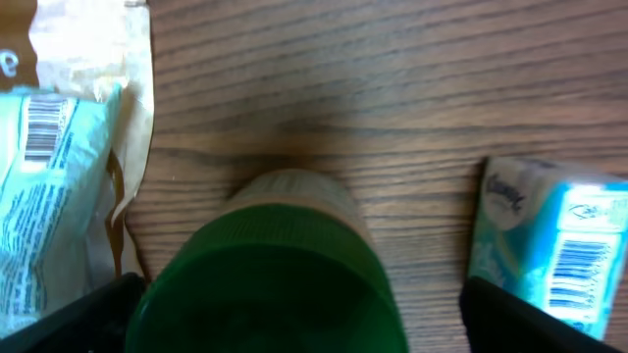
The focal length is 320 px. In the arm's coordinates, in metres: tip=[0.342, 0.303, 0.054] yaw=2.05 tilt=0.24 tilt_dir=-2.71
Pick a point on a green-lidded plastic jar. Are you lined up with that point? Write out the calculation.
Green-lidded plastic jar: pixel (271, 285)
Going straight down, the gripper lands at: (310, 225)
Gap right in the image ≈ -0.008 m
Gap up in the image ≈ 0.018 m (measured in the arm's xy plane; from this camera angle, the point appears below the landing spot)
Image right, in the arm's axes = (cos(yaw), sin(yaw)) = (cos(2.05), sin(2.05)) = (-0.461, 0.887)
Image up, in the arm's axes = (-sin(yaw), cos(yaw)) = (-0.887, -0.461)
Move = gap right × image right + gap up × image up = -0.008 × (-0.461, 0.887) + 0.018 × (-0.887, -0.461) = (-0.012, -0.015) m
Goal = tip + move = (0.342, 0.303) + (-0.012, -0.015) = (0.330, 0.288) m
Distance to move = √((-0.012)² + (-0.015)²) = 0.019 m
Lined up (within 0.02 m)? 0.019 < 0.02, so yes
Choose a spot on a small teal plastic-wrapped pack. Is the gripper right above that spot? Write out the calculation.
Small teal plastic-wrapped pack: pixel (55, 126)
Going straight down, the gripper lands at: (310, 225)
Gap right in the image ≈ -0.092 m
Gap up in the image ≈ 0.048 m
Image right, in the arm's axes = (cos(yaw), sin(yaw)) = (cos(2.05), sin(2.05)) = (-0.461, 0.887)
Image up, in the arm's axes = (-sin(yaw), cos(yaw)) = (-0.887, -0.461)
Move = gap right × image right + gap up × image up = -0.092 × (-0.461, 0.887) + 0.048 × (-0.887, -0.461) = (0.000, -0.104) m
Goal = tip + move = (0.342, 0.303) + (0.000, -0.104) = (0.342, 0.199) m
Distance to move = √(0.000² + (-0.104)²) = 0.104 m
Lined up (within 0.02 m)? 0.104 ≥ 0.02, so no
